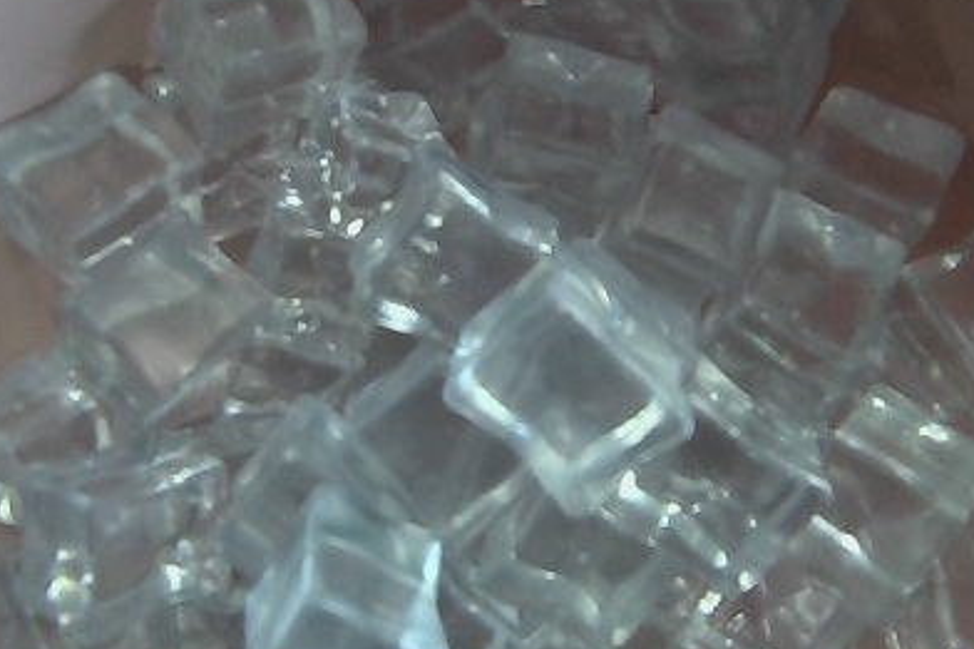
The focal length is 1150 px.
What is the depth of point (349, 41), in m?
0.172
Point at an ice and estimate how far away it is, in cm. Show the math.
Location: (85, 172)
Edges: (1, 223), (172, 117)
Size in the image = √((172 - 1)² + (223 - 117)²) = 201 px
Real size ≈ 2.9 cm
Depth = focal length · real size / size in the image = 1150 · 2.9 / 201 = 16.6 cm
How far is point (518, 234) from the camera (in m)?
0.162
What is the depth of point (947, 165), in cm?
17.1
